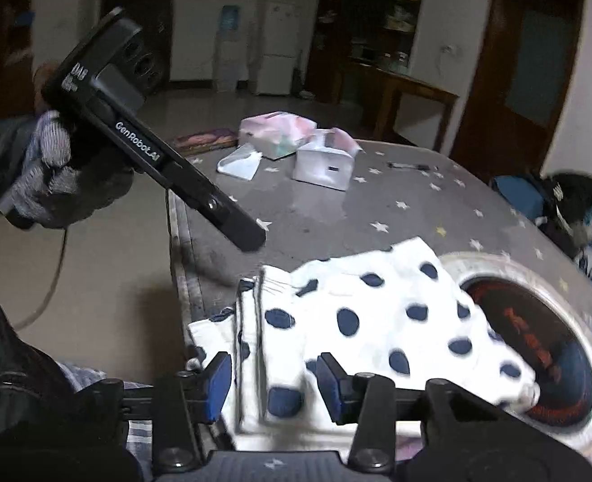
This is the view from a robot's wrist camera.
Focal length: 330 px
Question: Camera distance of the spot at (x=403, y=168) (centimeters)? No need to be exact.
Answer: Roughly 67 cm.

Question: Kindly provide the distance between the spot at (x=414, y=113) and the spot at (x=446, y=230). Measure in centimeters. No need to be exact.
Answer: Best guess: 289 cm.

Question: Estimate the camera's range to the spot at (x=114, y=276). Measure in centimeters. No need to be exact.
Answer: That's 120 cm.

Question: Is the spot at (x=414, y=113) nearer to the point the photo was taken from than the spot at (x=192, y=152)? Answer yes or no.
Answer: no

